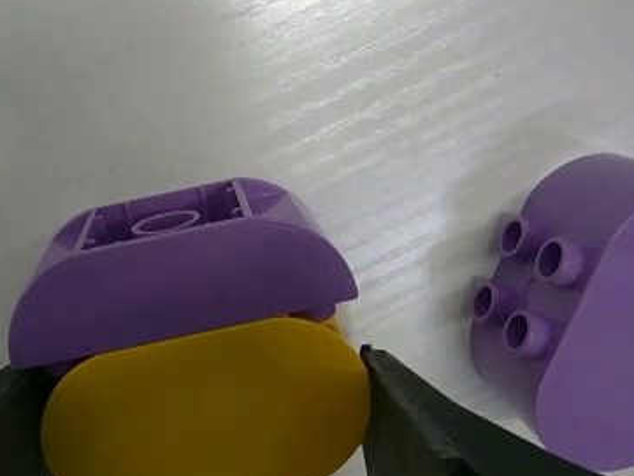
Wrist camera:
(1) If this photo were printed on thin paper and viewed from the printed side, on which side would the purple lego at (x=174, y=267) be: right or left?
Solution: left
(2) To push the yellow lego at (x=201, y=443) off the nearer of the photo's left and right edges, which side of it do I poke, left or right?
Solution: right
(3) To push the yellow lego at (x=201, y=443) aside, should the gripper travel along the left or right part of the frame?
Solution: left
